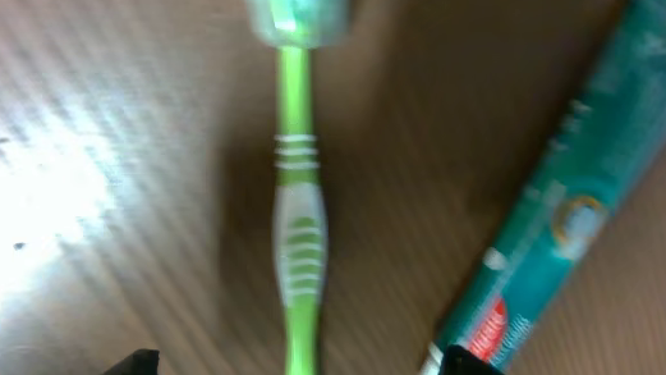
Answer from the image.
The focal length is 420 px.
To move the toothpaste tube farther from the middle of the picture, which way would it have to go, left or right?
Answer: Right
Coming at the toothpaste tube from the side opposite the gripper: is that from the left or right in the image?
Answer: Right
